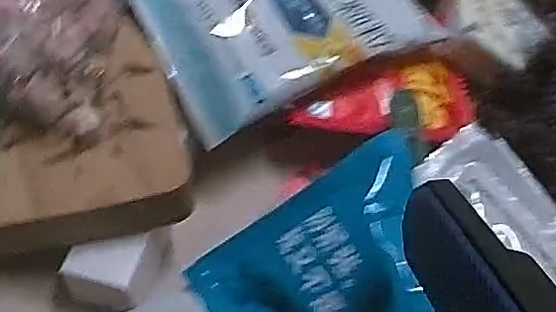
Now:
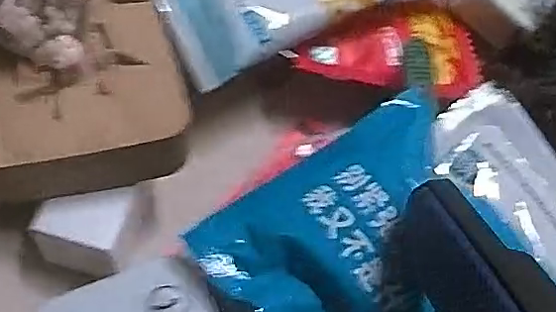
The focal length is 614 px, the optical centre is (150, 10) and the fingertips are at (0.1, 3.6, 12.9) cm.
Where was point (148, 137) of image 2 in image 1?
[153, 190]
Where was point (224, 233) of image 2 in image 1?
[220, 270]
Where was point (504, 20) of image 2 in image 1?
[494, 64]
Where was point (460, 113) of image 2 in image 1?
[446, 153]
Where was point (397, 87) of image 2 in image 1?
[380, 133]
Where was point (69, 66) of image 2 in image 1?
[89, 132]
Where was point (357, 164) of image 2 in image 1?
[329, 206]
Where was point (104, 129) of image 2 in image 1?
[115, 185]
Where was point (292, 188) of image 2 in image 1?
[273, 230]
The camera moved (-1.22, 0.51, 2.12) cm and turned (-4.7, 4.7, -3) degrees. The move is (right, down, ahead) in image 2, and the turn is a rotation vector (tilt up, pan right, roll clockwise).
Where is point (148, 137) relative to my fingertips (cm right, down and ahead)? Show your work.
Match in image 1: (153, 190)
Lens distortion: small
Without the rotation = (153, 190) rotated by (4.7, -4.7, 3) degrees = (95, 136)
Disparity in x = 95 - 148 = -53 px
Pixels from centre = 95 - 150 = -55 px
Depth = (focal length × move right - pixels from centre × move ahead) / disparity = (614 × (-1.22) - (-55) × 2.12) / (-53) = (-749.08 - (-116.6)) / (-53) = -632.48 / (-53) = 11.9 cm
Right of the camera = (x - centre x) × depth / focal length = (148 - 150) × 11.9 / 614 = 0.0 cm
Down from the camera = (y - centre y) × depth / focal length = (137 - 10) × 11.9 / 614 = 2.5 cm
From the fingertips = (right, down, depth) - fingertips = (0.0, 2.5, 11.9) - (0.1, 3.6, 12.9) = (-0.1, -1.1, -1.0) cm
Between the fingers? maybe
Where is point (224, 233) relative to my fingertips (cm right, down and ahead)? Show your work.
Match in image 1: (220, 270)
Lens distortion: noticeable, but triangulation still works here
Without the rotation = (220, 270) rotated by (4.7, -4.7, 3) degrees = (156, 213)
Disparity in x = 156 - 224 = -68 px
Pixels from centre = 156 - 150 = 6 px
Depth = (focal length × move right - pixels from centre × move ahead) / disparity = (614 × (-1.22) - 6 × 2.12) / (-68) = (-749.08 - 12.72) / (-68) = -761.8 / (-68) = 11.2 cm
Right of the camera ≈ 1.4 cm
Down from the camera ≈ 4.3 cm
From the fingertips = (right, down, depth) - fingertips = (1.4, 4.3, 11.2) - (0.1, 3.6, 12.9) = (1.3, 0.7, -1.7) cm
Between the fingers? yes
